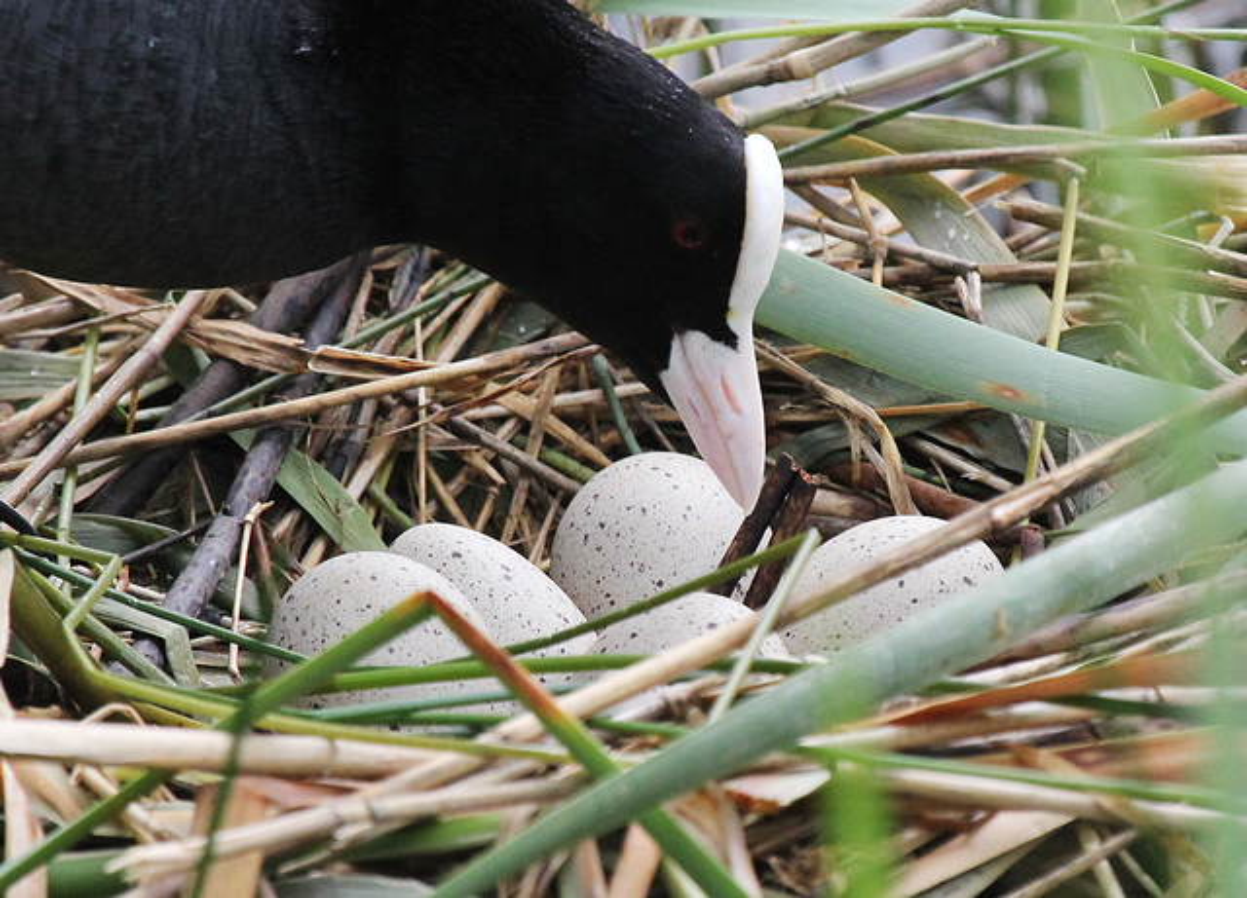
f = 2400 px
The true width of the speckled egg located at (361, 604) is 3.7 centimeters.
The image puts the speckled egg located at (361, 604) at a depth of 41.5 centimeters.
